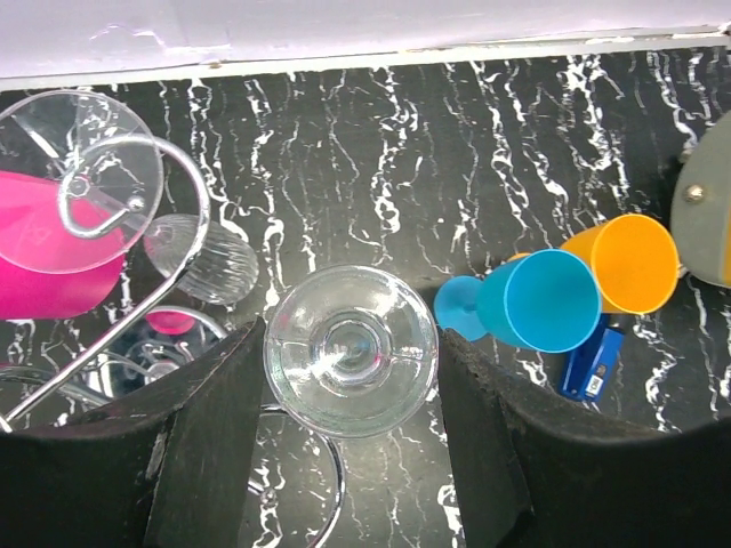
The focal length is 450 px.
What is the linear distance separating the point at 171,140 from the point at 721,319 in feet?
2.312

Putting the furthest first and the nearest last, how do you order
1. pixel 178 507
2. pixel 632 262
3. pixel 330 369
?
pixel 632 262, pixel 330 369, pixel 178 507

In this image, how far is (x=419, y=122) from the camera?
530 millimetres

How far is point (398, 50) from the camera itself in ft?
1.758

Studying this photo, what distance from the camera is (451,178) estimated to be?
52.8 cm

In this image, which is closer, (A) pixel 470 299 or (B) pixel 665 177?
(A) pixel 470 299

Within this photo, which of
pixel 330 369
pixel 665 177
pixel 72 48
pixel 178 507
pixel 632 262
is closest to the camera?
pixel 178 507

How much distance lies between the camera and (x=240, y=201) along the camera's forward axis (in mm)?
481

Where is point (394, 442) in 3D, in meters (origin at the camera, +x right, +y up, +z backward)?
(0.040, -0.177, -0.478)

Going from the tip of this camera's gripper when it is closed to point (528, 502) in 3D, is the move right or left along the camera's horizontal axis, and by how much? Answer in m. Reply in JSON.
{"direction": "right", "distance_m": 0.027}

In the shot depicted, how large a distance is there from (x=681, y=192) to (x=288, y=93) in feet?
1.604

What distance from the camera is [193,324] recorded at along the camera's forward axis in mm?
437

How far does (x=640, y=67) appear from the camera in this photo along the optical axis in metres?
0.597

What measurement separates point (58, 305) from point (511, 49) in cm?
57.1

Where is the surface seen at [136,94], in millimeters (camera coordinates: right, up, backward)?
(-236, 196, -475)

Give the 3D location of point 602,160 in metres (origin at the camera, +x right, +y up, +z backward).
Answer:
(0.314, 0.150, -0.569)

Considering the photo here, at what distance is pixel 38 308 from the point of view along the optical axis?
0.234 meters

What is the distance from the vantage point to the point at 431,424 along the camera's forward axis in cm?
48.8

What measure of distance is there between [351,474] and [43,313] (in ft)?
1.097

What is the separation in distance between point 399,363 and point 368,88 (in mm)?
457

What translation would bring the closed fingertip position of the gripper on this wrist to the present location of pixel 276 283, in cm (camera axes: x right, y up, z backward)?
(-8.3, 1.2, -32.8)

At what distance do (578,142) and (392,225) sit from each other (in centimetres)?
27.4

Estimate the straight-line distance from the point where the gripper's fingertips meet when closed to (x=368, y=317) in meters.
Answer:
0.011

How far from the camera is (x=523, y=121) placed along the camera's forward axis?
1.820ft

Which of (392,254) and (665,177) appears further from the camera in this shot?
(665,177)

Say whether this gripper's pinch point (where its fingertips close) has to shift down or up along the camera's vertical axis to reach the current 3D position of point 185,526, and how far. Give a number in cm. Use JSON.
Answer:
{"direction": "down", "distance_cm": 2.4}

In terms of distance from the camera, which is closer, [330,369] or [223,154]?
[330,369]
